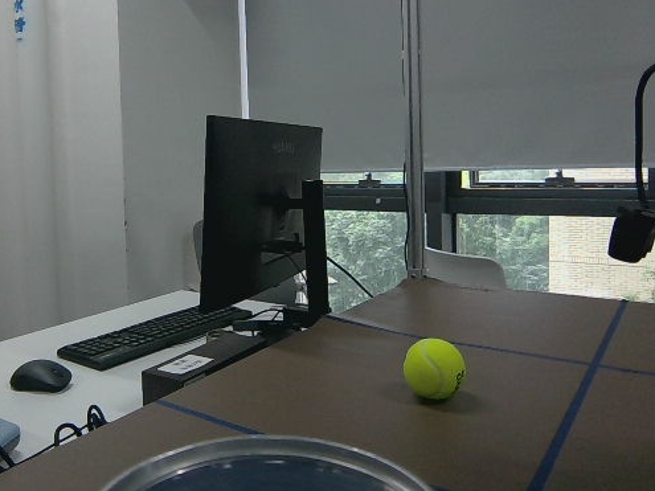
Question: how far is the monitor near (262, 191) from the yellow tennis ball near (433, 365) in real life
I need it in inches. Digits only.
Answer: 19.9

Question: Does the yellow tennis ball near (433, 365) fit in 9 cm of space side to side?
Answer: yep

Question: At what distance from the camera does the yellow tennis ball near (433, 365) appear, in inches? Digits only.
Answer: 26.8

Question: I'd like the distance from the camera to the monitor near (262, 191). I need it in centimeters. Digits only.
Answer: 111.6

